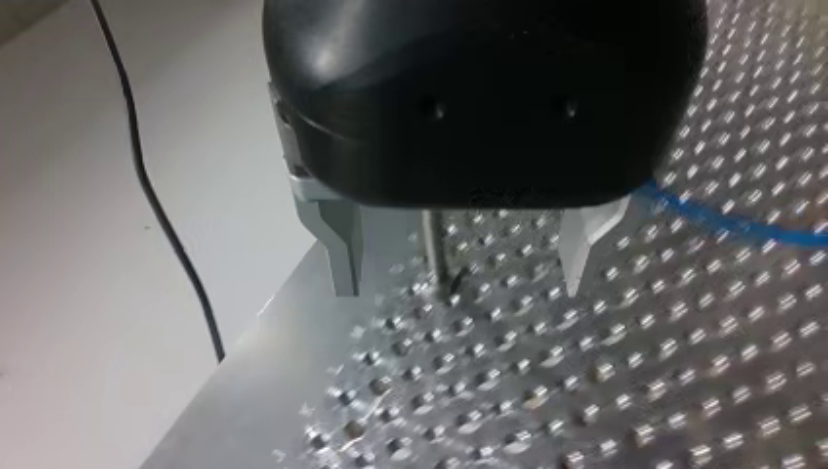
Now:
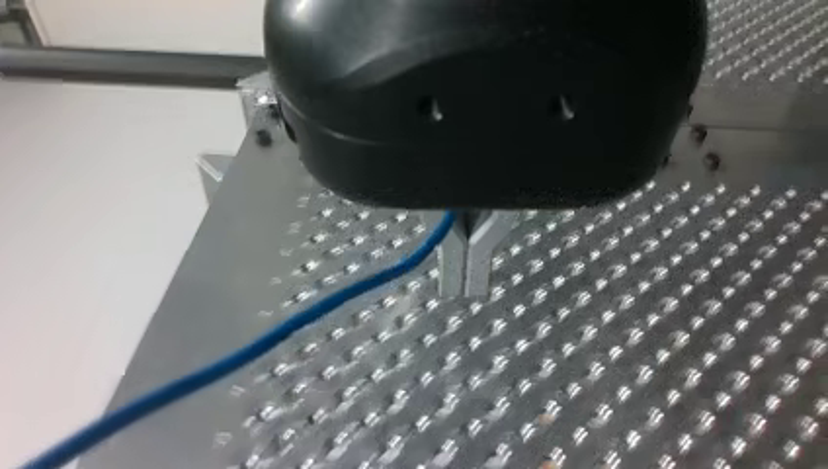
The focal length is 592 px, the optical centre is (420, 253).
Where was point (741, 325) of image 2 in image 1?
out of view
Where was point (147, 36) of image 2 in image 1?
out of view
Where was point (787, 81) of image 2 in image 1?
out of view
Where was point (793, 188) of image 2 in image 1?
out of view
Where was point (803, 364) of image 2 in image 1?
out of view
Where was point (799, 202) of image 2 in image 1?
out of view
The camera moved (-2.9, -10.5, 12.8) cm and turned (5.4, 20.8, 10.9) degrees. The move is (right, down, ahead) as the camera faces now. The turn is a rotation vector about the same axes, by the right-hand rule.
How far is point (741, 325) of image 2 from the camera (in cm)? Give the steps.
In image 1: out of view, so can't triangulate
Depth ~ 26.9 cm
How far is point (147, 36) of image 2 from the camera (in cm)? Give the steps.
In image 1: out of view, so can't triangulate
Depth ~ 162.5 cm
